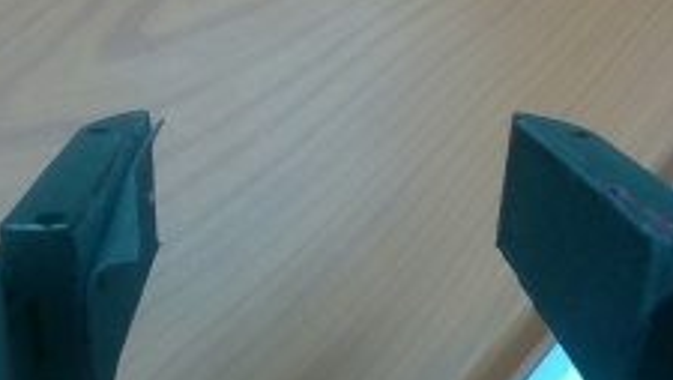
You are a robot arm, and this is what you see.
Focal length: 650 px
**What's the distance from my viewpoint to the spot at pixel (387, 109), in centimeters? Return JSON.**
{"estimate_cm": 18.9}

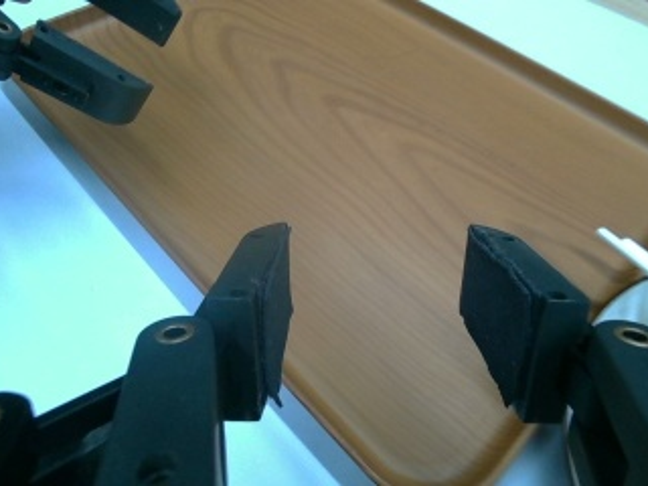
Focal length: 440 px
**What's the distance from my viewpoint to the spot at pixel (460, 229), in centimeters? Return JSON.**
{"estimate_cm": 22.5}

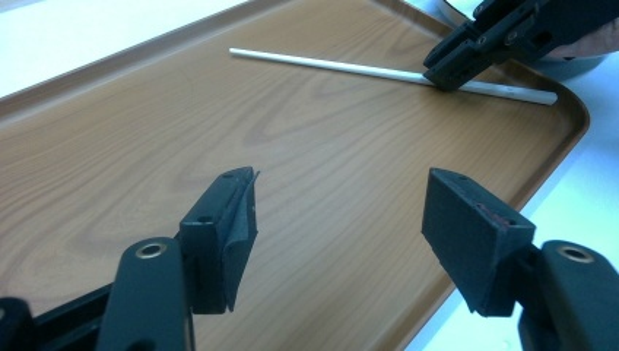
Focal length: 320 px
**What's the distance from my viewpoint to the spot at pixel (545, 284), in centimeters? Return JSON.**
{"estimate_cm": 6.3}

